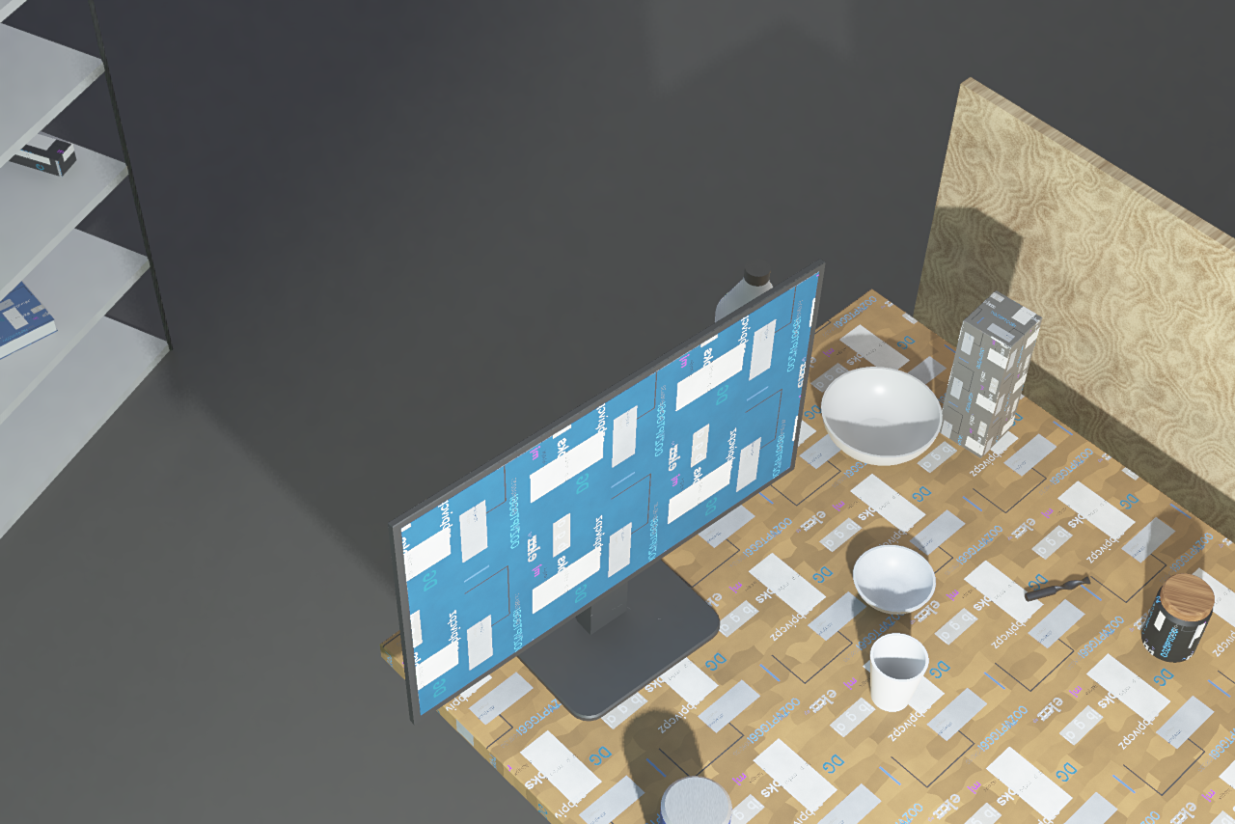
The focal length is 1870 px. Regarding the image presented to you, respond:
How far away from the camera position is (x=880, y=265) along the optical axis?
3641 millimetres

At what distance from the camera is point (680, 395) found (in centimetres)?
196.3

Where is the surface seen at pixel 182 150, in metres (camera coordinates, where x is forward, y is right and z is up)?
(3.814, -0.886, 0.534)

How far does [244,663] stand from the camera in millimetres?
3008

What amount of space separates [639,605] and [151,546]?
1.239m

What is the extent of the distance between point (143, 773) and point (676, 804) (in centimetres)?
123.6

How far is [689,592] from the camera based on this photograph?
7.323ft

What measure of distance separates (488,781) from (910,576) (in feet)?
2.979

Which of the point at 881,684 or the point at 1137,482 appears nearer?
the point at 881,684

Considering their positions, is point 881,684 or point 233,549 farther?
point 233,549

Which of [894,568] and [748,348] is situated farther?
[894,568]

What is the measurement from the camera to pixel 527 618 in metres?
2.038

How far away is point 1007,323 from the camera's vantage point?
2263 millimetres

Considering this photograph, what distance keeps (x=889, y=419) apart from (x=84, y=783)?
1364mm

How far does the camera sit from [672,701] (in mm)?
2144

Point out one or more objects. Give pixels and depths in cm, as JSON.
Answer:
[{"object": "box", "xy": [988, 372], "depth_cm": 228.8}]

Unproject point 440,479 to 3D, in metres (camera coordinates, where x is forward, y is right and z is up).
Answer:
(3.266, -0.309, -0.117)

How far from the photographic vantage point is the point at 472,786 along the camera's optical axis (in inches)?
113.03
